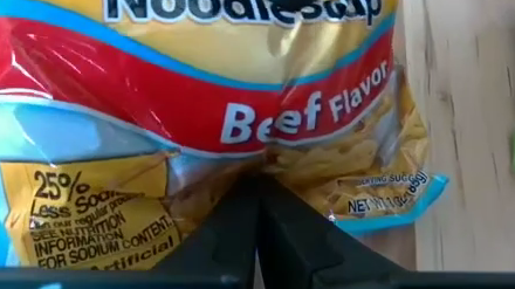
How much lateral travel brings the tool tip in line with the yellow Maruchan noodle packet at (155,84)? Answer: Left: 2.3 cm.
